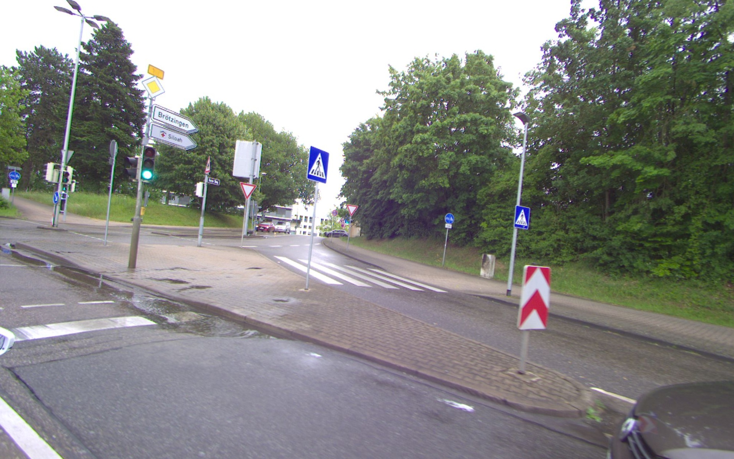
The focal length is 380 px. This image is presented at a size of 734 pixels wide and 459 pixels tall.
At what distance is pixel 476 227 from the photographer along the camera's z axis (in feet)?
81.7

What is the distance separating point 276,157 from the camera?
64.2 m

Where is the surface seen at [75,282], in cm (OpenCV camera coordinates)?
(-574, 81, 739)

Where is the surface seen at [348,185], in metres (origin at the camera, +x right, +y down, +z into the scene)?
(-1.92, -5.10, 36.89)

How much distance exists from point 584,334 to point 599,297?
788 centimetres

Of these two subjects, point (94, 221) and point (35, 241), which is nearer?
point (35, 241)

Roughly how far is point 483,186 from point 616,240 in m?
8.82

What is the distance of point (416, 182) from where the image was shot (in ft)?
86.6

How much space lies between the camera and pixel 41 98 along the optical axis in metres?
46.8

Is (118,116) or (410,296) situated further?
(118,116)

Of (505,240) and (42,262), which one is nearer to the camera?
(42,262)

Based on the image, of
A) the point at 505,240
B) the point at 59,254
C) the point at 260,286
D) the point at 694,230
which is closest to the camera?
the point at 260,286

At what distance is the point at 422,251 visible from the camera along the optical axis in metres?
28.5

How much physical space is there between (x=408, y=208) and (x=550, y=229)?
1189 cm

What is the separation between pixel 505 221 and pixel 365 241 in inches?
815

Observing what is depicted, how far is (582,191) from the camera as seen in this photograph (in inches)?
766

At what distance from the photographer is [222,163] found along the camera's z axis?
44114mm

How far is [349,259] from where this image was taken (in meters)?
22.3

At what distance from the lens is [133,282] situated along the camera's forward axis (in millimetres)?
7950

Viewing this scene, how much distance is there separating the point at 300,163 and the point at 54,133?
3527cm

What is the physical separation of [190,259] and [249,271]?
2.57 metres

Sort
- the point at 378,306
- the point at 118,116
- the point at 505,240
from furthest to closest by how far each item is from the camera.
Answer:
the point at 118,116
the point at 505,240
the point at 378,306

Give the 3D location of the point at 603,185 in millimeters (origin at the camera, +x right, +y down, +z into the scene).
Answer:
(10028, -2211, 16080)
